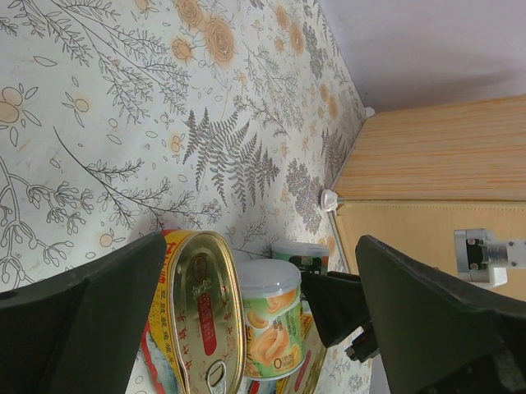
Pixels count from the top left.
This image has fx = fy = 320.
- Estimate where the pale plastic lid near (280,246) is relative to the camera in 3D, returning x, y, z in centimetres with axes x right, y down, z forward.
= (1.8, 5.3, 37.1)
